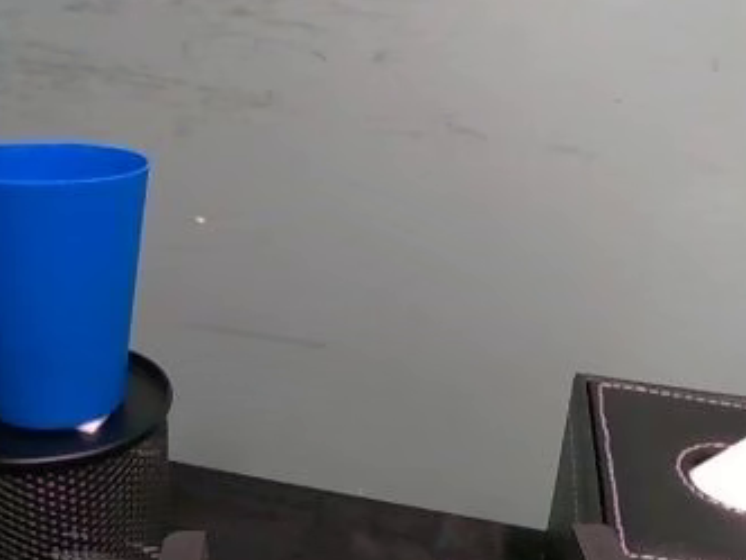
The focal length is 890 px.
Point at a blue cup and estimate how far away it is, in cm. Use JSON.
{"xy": [43, 214], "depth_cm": 24.7}
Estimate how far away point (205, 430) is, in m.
0.76
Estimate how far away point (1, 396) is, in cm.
27.5
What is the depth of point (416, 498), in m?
0.72
